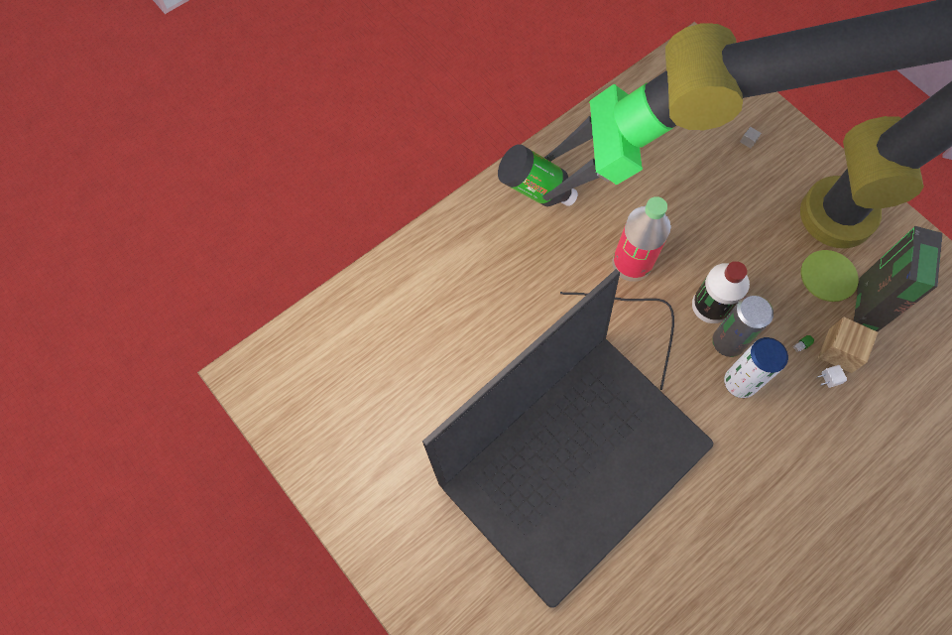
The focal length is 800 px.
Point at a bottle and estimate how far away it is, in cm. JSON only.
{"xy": [642, 240], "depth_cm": 118.8}
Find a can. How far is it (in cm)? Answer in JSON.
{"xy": [756, 367], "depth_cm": 112.4}
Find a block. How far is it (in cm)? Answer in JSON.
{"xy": [750, 137], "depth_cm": 139.3}
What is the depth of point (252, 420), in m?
1.22
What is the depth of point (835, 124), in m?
2.52
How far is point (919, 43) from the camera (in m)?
0.95
